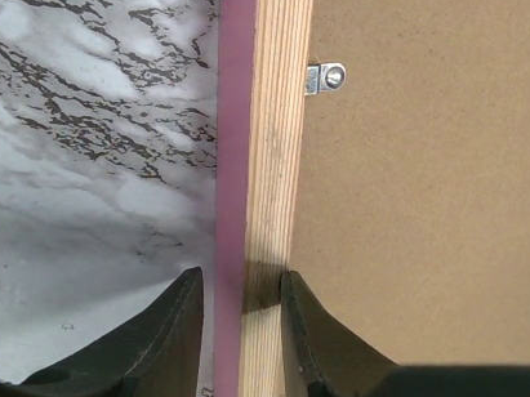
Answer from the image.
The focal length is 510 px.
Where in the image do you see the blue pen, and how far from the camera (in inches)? This photo doesn't show any blue pen.
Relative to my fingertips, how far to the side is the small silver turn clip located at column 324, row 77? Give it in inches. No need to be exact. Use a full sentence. Measured sideways from the fingers, the position of the small silver turn clip located at column 324, row 77 is 1 in to the right.
